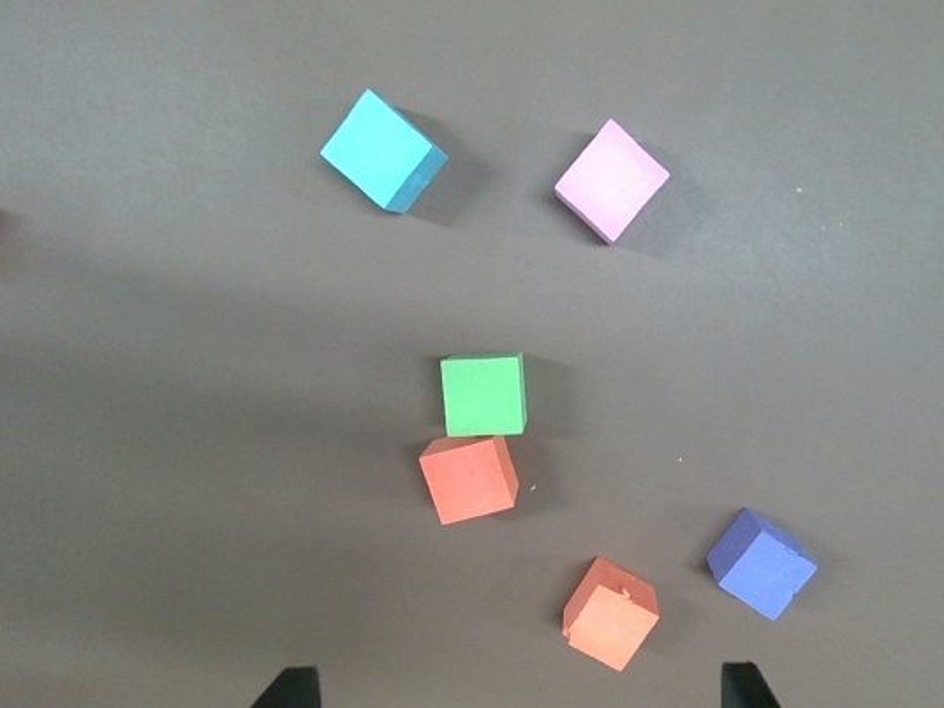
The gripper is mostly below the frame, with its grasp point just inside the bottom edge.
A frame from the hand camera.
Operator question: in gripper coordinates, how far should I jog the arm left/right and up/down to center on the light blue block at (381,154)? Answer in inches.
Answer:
Left 4.7 inches, then up 8.5 inches.
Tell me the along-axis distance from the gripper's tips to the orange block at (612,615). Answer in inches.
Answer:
Around 15.2 inches.
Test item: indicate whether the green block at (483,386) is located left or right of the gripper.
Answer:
Left.
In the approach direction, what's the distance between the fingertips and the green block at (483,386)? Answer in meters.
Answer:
Around 0.369 meters.
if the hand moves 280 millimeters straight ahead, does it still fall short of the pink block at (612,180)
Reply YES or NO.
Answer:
YES.
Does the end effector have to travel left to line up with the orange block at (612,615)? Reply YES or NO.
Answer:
NO.
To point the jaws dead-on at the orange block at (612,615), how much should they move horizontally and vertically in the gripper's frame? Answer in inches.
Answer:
Right 2.0 inches, then down 5.6 inches.
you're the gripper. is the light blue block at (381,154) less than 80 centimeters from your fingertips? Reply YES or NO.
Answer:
YES.
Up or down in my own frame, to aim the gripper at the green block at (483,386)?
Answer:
Up.
